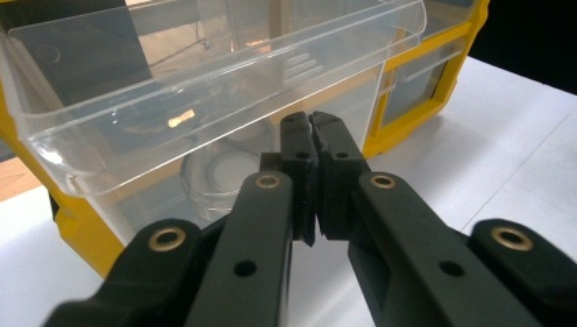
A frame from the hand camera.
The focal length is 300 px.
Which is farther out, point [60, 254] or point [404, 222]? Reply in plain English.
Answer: Point [60, 254] sits farther back.
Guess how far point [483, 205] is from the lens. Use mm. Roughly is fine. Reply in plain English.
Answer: Approximately 289 mm.
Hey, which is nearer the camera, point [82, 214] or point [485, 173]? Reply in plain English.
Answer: It looks like point [82, 214] is nearer.
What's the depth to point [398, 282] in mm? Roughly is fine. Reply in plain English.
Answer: About 60 mm from the camera.
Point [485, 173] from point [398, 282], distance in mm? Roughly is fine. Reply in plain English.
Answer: The distance is about 322 mm.
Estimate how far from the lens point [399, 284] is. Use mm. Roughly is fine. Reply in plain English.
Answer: 60 mm.
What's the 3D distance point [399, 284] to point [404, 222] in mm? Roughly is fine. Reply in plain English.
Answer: roughly 13 mm
